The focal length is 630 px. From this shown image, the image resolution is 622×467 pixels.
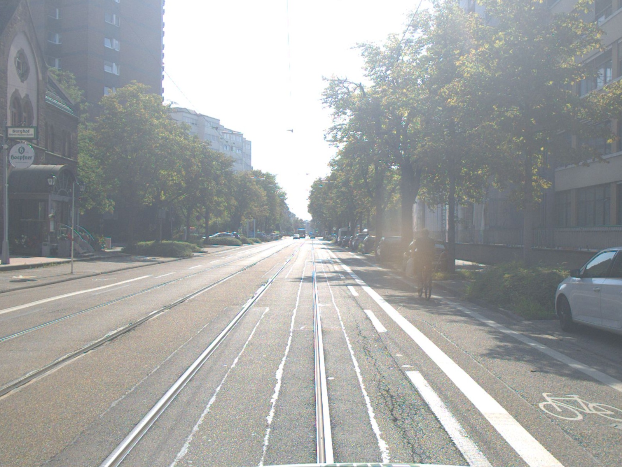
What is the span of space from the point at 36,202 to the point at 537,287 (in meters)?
28.3

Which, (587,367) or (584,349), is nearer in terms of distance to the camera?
(587,367)

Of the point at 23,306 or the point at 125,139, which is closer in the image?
the point at 23,306

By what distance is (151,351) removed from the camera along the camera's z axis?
8180 millimetres

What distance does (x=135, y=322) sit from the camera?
10.7 m

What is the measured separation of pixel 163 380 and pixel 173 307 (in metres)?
6.55

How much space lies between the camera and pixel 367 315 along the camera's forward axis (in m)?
11.8

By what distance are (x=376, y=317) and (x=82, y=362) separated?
5.52 metres

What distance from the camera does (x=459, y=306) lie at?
1424cm

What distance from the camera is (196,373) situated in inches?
279

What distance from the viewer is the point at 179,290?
17000mm

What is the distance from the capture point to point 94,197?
51.7m

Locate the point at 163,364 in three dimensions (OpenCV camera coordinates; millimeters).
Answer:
(-1737, 1459, 7465)

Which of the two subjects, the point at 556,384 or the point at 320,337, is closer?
the point at 556,384

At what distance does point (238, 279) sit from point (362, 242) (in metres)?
38.4

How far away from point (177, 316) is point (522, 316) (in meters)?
6.71

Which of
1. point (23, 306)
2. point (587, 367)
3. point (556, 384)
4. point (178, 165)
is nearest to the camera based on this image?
point (556, 384)

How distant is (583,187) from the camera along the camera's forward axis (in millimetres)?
41561

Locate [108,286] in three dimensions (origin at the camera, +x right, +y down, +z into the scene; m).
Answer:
(-5.84, 1.46, 18.41)

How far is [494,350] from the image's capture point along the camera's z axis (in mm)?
8449

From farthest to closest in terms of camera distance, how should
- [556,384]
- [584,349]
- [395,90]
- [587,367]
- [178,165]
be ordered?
[178,165]
[395,90]
[584,349]
[587,367]
[556,384]

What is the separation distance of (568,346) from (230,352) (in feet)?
16.3

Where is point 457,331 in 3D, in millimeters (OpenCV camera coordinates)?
(2368, 1504, 10056)
